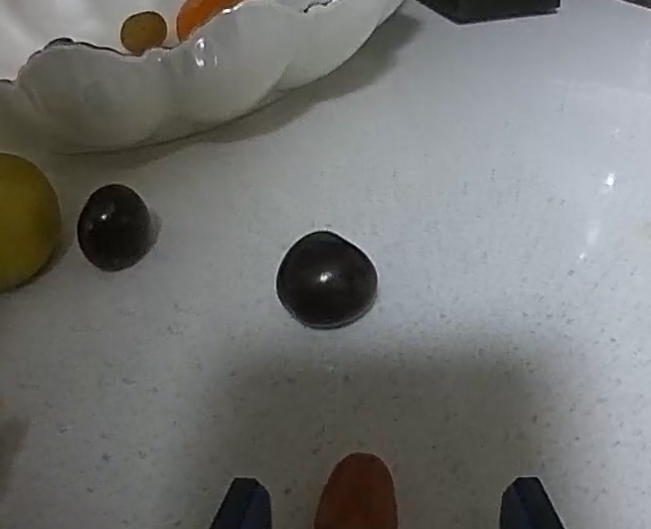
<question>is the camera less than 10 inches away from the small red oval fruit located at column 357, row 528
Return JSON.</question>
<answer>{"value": true}</answer>
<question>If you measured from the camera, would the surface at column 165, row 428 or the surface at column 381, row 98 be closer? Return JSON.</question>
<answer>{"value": "surface at column 165, row 428"}</answer>
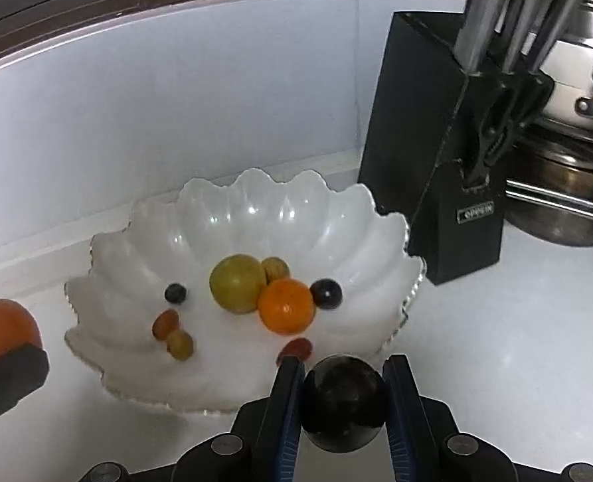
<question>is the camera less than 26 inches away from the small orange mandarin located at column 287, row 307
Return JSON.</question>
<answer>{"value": true}</answer>
